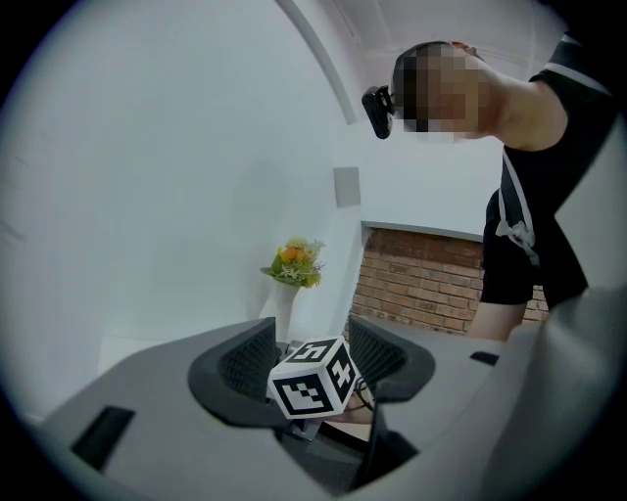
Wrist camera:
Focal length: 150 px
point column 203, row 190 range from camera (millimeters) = 287
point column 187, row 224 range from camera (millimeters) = 271
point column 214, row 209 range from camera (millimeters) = 319
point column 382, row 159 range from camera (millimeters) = 863
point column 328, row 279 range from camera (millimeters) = 754
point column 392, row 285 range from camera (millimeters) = 775
